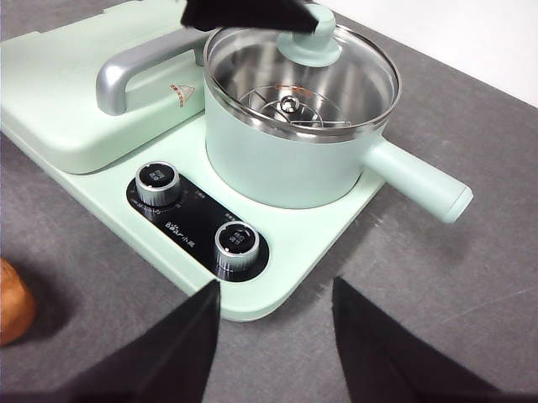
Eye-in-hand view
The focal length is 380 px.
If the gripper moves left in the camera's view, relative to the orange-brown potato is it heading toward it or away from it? toward it
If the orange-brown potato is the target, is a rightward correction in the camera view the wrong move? yes
